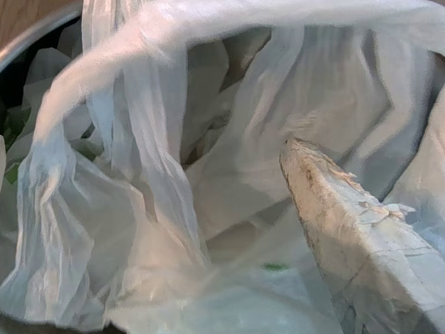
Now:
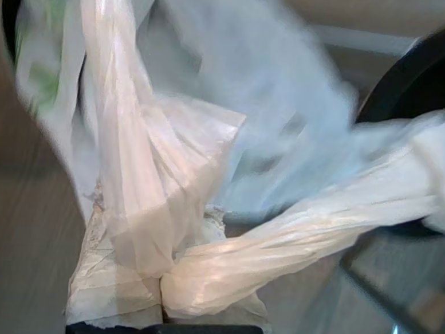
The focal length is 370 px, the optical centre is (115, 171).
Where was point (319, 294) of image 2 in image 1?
out of view
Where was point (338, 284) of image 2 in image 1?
out of view
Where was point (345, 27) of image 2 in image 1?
out of view
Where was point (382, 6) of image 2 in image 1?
out of view
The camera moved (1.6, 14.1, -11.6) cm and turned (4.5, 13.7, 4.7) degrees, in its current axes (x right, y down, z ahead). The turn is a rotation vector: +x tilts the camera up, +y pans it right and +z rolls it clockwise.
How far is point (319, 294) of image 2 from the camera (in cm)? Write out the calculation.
Same point in image 1: out of view, so can't triangulate
Estimated depth ≈ 81.0 cm
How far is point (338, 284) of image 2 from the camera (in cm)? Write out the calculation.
Same point in image 1: out of view, so can't triangulate
Estimated depth ≈ 80.6 cm
